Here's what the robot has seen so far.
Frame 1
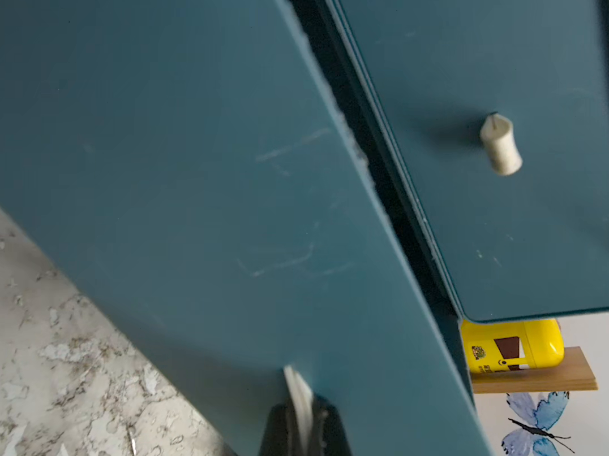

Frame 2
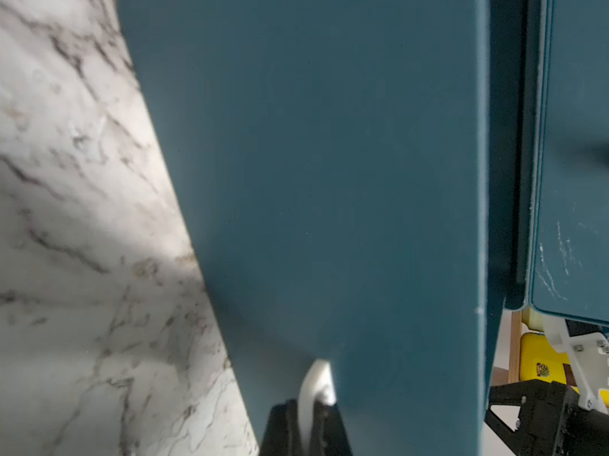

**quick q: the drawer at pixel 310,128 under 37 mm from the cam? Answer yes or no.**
no

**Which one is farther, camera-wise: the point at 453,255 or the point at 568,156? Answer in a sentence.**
The point at 568,156 is further.

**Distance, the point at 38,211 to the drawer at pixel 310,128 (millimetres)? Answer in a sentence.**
I get 50 mm.

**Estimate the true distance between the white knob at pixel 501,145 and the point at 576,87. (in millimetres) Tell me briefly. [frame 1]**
Roughly 29 mm in a straight line.

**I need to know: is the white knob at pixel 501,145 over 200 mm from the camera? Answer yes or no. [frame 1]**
no

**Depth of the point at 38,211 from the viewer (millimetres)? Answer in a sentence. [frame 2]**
I'd say 67 mm.

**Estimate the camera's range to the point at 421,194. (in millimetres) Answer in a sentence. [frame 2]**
It's roughly 65 mm from the lens.

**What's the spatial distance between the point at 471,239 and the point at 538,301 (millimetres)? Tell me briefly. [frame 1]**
About 44 mm, straight-line.

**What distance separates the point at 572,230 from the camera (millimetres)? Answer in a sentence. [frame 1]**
The depth is 149 mm.

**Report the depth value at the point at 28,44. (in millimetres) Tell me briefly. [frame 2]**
62 mm from the camera.

